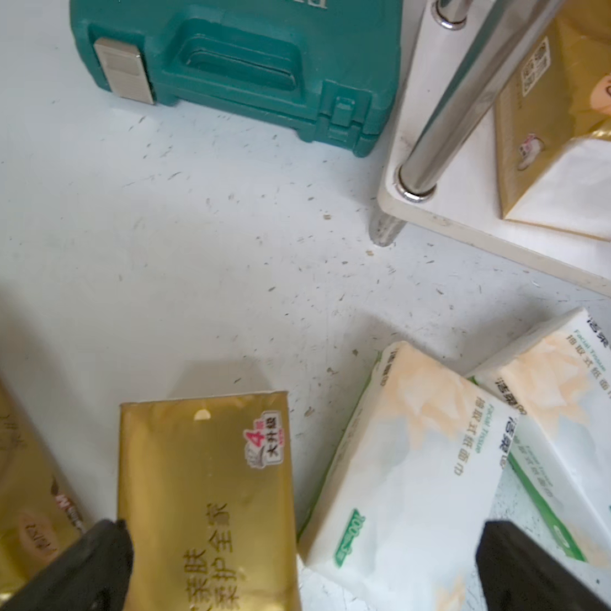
The distance separating the green tool case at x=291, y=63 from the fingertips is 312 mm.
The white tissue pack at x=393, y=527 is located 124 mm from the end effector's fingertips.
